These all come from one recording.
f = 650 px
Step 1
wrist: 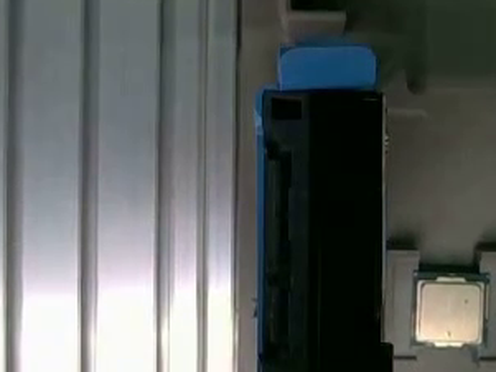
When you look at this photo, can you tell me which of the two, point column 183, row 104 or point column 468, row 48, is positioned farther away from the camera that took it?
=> point column 183, row 104
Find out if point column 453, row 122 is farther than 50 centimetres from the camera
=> no
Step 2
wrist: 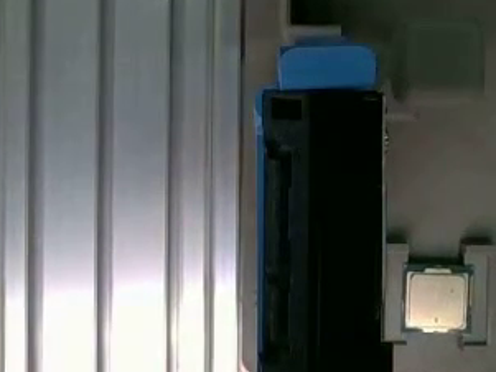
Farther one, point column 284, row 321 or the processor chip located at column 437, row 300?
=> processor chip located at column 437, row 300
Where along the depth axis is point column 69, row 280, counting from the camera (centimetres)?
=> 37.3
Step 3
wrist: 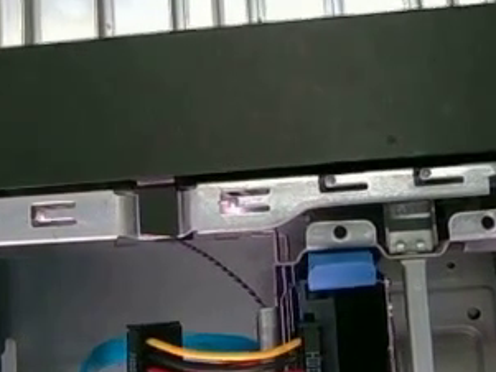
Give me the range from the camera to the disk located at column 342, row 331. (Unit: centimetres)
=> 16.2
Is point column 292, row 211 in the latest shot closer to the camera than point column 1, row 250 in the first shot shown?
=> yes
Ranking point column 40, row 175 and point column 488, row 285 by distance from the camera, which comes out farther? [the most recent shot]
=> point column 488, row 285
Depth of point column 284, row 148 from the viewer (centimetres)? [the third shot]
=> 14.9
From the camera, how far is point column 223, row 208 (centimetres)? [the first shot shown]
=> 33.8
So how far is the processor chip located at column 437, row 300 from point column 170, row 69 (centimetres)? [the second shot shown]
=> 19.2
